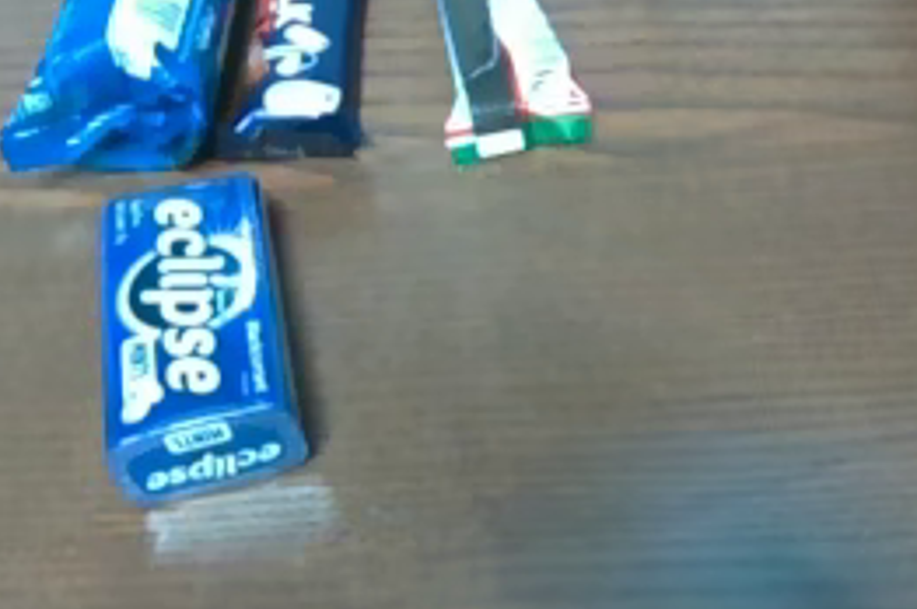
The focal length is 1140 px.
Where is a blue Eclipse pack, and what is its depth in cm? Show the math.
Position in the image: (197, 404)
Edges: (107, 354), (280, 324)
Size in the image = sqrt((280 - 107)**2 + (354 - 324)**2) = 176 px
Real size ~ 3.7 cm
Depth = focal length * real size / size in the image = 1140 * 3.7 / 176 = 24.0 cm
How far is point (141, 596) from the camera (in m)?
0.234
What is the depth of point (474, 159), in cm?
30.8
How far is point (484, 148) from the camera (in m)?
0.307
